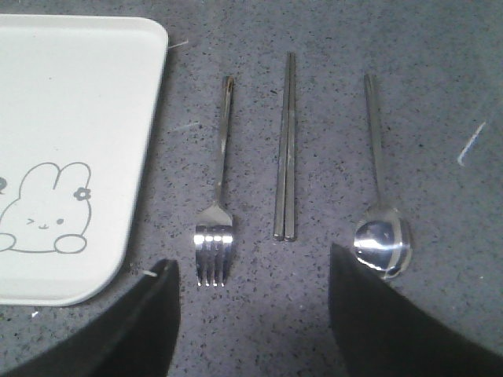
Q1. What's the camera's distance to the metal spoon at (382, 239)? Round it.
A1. I'd say 10 inches.

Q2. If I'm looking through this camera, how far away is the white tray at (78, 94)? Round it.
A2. Looks like 13 inches.

